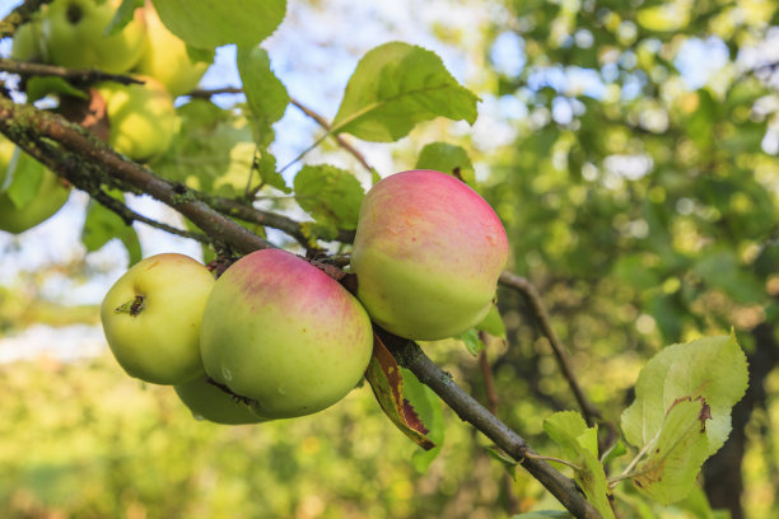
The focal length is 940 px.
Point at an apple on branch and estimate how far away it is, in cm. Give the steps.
Pixel: (427, 255)
Edges: (420, 171), (434, 339)
Span in the image = √((434 - 420)² + (339 - 171)²) = 169 px
Actual span ≈ 6.8 cm
Distance from the camera = focal length · actual span / span in the image = 940 · 6.8 / 169 = 37.8 cm
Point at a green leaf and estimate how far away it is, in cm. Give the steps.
Pixel: (400, 94)
Edges: (340, 106), (467, 89)
Span in the image = √((467 - 340)² + (106 - 89)²) = 128 px
Actual span ≈ 6.4 cm
Distance from the camera = focal length · actual span / span in the image = 940 · 6.4 / 128 = 47.0 cm
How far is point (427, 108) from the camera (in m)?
0.46
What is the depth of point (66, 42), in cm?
51.6
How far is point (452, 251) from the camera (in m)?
0.37
